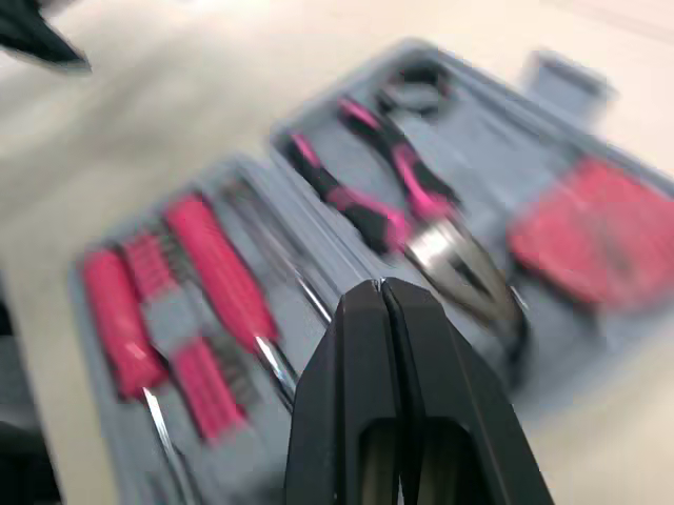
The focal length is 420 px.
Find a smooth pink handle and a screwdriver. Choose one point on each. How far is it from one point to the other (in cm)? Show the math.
Smooth pink handle: at (122, 334), depth ~ 20.1 cm
Screwdriver: at (230, 286), depth ~ 20.1 cm
Gap across the image ~ 5.8 cm
Depth gap = 20.1 - 20.1 = 0.0 cm
Total distance = sqrt(gap across the image**2 + depth gap**2) = sqrt(5.8**2 + 0.0**2) = 5.8 cm
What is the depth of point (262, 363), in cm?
18.3
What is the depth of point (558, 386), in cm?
15.2
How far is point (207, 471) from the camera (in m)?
0.164
